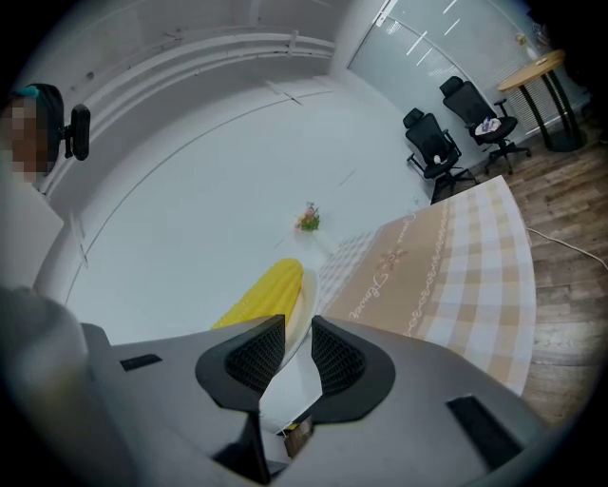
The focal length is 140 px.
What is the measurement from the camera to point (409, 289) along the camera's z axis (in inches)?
11.10

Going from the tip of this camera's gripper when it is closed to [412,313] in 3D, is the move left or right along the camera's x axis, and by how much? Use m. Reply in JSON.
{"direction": "right", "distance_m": 0.229}

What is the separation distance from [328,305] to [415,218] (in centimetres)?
47.6

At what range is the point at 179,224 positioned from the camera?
0.734 meters

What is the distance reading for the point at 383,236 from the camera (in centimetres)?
58.5

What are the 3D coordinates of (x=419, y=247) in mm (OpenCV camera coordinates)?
(340, 13, 351)

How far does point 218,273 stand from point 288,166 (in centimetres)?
88.5

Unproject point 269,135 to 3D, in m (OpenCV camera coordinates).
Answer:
(-0.277, -0.908, 1.031)

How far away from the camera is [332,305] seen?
0.494 meters

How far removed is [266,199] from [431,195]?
2283 mm

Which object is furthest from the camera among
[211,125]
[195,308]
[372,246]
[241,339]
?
[211,125]

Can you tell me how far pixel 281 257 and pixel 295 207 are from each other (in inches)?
13.83

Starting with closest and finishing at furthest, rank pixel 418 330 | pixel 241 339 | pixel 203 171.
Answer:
pixel 241 339 → pixel 418 330 → pixel 203 171

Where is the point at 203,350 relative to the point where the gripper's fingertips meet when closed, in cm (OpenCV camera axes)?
(-3.9, -0.3, -5.6)

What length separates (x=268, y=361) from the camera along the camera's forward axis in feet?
0.270

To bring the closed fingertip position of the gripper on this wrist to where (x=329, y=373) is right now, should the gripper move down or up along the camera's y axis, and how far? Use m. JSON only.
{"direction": "down", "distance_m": 0.035}

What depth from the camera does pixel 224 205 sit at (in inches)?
32.90

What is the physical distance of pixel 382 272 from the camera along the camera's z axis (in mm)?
417

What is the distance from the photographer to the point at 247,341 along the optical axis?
0.066 metres

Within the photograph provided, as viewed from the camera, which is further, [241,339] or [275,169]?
[275,169]

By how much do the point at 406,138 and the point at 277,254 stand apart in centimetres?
255.3

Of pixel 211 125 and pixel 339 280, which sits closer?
pixel 339 280

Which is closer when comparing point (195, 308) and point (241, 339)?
point (241, 339)

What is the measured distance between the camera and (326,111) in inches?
51.53

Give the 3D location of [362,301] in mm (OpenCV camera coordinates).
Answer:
(176, 171, 386)

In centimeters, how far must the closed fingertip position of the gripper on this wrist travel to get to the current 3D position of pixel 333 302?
44.4

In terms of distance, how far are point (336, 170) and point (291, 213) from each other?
59.5 centimetres
